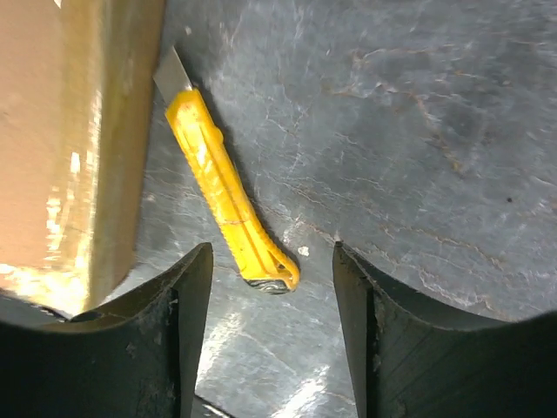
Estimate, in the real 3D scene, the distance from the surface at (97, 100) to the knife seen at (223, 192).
7.4 centimeters
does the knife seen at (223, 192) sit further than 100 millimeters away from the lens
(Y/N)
Y
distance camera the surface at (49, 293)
17.2 centimeters
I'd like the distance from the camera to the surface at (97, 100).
13.8 centimeters
